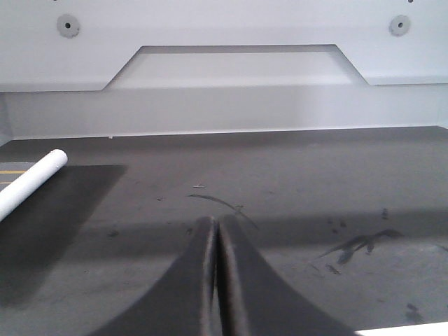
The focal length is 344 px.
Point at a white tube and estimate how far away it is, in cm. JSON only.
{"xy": [31, 178], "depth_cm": 59.4}
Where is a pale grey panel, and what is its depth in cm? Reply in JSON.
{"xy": [210, 24], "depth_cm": 88.9}
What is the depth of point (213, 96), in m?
0.968
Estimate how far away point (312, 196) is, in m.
0.588
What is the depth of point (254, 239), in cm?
46.3
